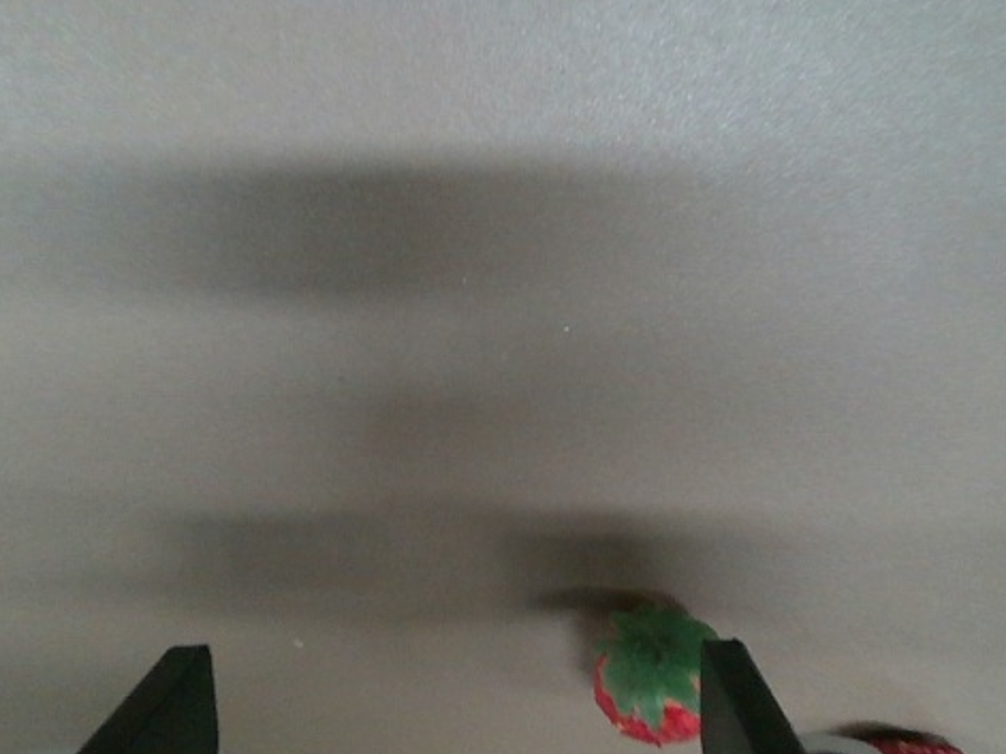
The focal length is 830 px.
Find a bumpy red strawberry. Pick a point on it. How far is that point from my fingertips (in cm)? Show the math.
Where the fingertips would meet: pixel (459, 658), depth ≈ 16.4 cm
Bumpy red strawberry: pixel (648, 658), depth ≈ 19.6 cm
Ahead = object depth - fingertip depth = 19.6 - 16.4 = 3.2 cm
Right of the fingertips ≈ 4.3 cm
Down from the fingertips ≈ 1.2 cm
Straight-line distance = sqrt(ahead^2 + right^2 + down^2) = sqrt(3.2^2 + 4.3^2 + 1.2^2) = 5.5 cm
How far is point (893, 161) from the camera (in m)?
0.178
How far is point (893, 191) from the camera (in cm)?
18.0
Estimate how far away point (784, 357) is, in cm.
19.1
